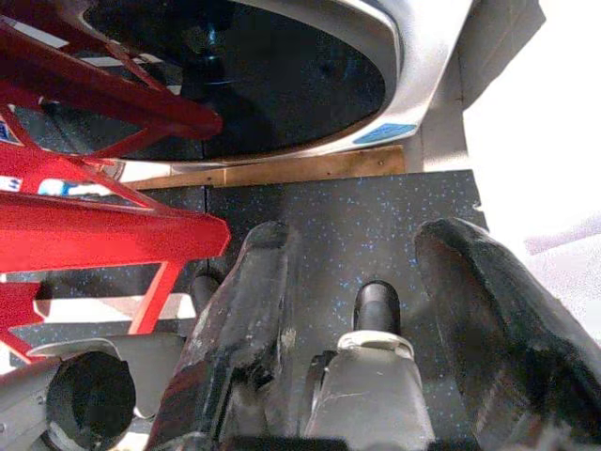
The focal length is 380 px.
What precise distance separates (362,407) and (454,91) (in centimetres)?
67.8

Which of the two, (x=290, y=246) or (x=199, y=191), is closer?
(x=290, y=246)

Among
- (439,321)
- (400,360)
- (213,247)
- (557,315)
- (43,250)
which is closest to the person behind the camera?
(557,315)

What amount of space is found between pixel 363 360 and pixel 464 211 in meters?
0.432

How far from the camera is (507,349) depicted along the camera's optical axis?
0.061 meters

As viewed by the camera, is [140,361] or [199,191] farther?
[199,191]

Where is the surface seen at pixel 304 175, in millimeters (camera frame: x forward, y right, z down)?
(691, 6, -81)

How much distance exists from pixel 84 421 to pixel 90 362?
0.046 meters

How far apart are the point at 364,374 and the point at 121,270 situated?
0.642 metres

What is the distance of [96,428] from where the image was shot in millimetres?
303

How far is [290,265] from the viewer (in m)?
0.075

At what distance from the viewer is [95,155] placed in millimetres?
613

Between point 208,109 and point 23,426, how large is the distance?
450 mm

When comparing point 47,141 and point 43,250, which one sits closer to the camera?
point 43,250

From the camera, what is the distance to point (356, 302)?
633 mm

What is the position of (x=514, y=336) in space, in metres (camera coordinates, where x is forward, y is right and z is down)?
(0.060, 0.034, 0.019)

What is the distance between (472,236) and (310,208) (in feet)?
1.908

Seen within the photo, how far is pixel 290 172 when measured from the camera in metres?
0.698

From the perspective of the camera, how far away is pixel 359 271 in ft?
2.095

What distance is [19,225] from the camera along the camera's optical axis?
33.2 cm

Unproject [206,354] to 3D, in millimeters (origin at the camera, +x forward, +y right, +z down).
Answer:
(59, -15, 21)

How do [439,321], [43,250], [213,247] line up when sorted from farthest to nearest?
[213,247]
[43,250]
[439,321]

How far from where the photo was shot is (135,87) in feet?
1.548
